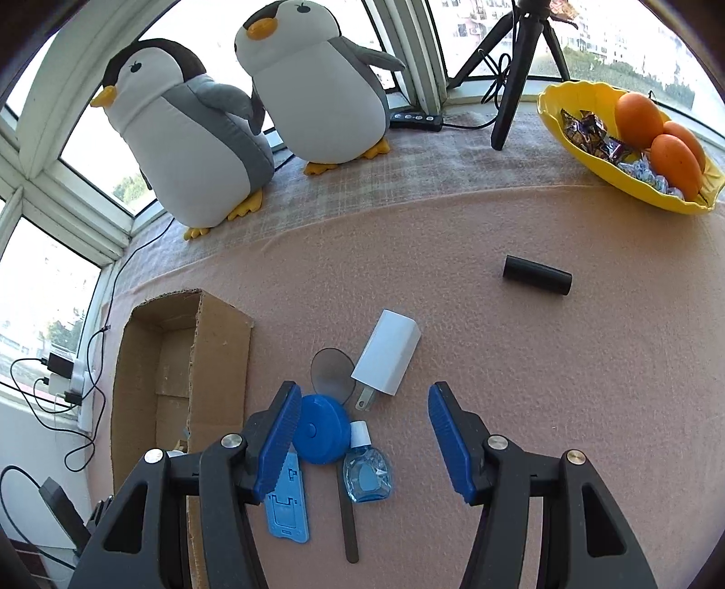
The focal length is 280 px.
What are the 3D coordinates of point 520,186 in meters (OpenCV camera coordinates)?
(0.144, -0.117, 0.207)

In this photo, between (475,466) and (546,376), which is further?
(546,376)

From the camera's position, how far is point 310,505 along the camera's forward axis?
17.0cm

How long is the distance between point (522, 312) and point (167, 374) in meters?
0.355

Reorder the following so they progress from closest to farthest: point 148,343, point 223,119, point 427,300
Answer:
point 427,300 < point 223,119 < point 148,343

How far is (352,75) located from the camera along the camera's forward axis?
191 millimetres

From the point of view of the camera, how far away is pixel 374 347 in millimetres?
164

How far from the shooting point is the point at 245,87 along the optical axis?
21.8 centimetres

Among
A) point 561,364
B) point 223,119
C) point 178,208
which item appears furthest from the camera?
point 178,208

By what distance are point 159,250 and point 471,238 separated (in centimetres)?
49.3

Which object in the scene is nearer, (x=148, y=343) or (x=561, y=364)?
(x=561, y=364)

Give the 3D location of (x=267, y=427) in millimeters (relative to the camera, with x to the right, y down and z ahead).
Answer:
(-31, 37, 82)

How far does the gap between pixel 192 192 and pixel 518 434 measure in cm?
40.6

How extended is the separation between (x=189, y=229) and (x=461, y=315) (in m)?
0.391

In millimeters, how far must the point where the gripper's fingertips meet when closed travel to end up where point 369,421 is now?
64

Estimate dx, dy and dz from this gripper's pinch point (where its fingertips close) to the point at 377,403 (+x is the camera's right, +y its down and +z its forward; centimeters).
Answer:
(0.9, 2.5, 5.5)

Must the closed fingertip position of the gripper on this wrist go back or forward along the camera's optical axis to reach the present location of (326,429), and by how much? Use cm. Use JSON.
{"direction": "forward", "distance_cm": 3.9}

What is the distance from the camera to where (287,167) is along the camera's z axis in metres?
0.331

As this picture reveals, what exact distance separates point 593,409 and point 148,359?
432 millimetres

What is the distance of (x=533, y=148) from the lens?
0.215m

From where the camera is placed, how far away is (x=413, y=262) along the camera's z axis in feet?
0.701

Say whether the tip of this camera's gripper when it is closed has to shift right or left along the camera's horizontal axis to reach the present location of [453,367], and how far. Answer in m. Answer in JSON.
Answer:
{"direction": "right", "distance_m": 0.059}

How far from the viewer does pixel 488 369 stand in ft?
0.549

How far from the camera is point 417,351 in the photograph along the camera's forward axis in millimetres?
188

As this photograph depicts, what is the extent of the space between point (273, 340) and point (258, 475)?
0.175m

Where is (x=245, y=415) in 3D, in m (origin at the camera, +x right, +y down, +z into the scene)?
(-0.102, 0.088, 0.214)

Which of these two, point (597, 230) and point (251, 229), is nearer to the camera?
point (597, 230)
